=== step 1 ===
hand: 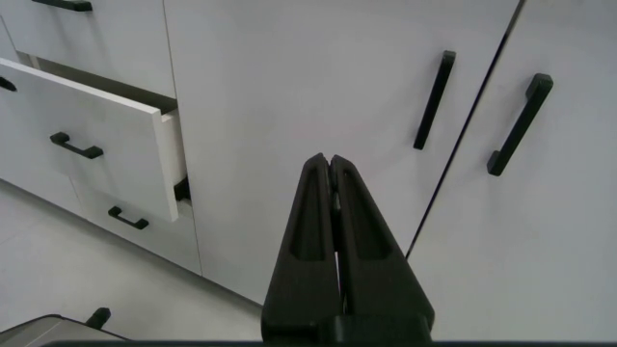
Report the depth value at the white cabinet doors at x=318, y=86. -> 39.2 cm
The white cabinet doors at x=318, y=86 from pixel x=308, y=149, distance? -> 9.2 cm
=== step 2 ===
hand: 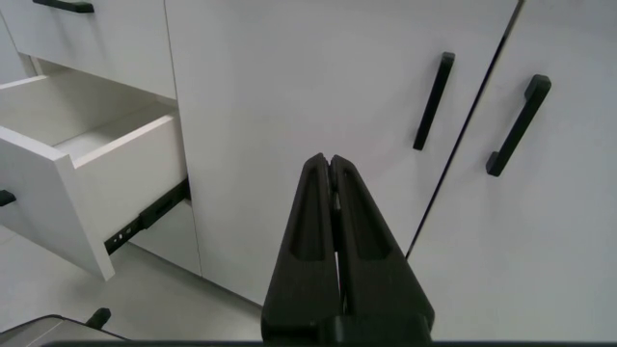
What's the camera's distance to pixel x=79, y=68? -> 56.0 cm
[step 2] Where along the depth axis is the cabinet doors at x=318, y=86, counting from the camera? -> 39.3 cm
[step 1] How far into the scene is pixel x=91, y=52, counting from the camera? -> 52.3 cm
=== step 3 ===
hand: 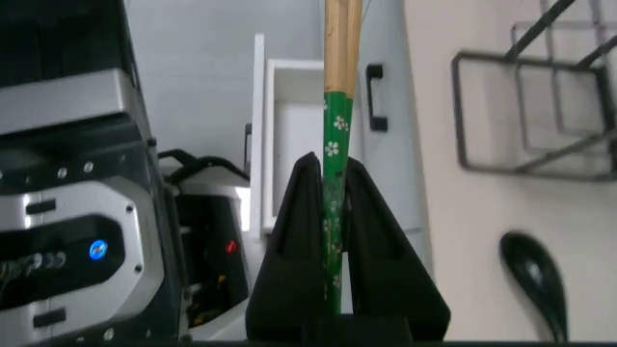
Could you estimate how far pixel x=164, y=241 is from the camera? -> 33.4 cm
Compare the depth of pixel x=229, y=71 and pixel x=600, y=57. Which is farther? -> pixel x=229, y=71
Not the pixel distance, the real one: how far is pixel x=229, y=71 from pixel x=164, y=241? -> 95.7 cm
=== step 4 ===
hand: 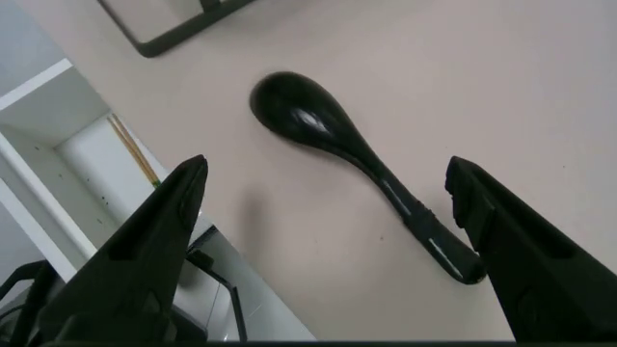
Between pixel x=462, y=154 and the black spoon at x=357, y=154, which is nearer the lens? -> the black spoon at x=357, y=154
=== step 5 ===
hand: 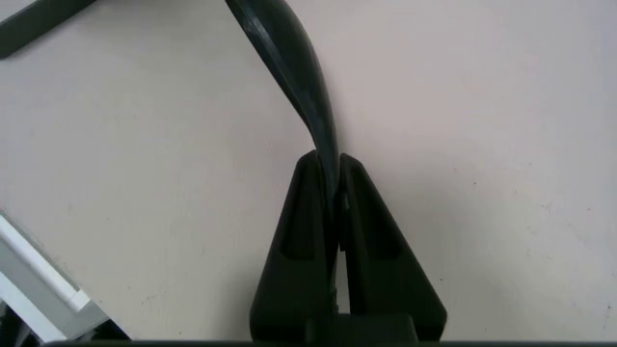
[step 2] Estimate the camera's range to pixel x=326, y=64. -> 37.4 cm
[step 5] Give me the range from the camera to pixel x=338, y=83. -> 12.2 cm
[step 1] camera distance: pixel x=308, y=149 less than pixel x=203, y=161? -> yep
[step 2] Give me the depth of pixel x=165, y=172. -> 54.0 cm
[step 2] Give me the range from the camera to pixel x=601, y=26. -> 26.7 cm
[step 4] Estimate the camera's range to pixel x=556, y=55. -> 22.4 cm
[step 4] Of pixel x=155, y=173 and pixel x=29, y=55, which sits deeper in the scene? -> pixel x=29, y=55
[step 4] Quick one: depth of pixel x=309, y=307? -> 16.7 cm
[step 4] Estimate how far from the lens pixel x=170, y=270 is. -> 8.7 cm
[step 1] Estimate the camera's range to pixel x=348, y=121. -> 40.2 cm
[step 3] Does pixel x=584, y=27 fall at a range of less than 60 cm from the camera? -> yep
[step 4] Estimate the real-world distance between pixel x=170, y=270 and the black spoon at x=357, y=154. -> 11.2 cm
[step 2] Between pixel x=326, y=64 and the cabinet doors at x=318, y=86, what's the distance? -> 3.0 cm
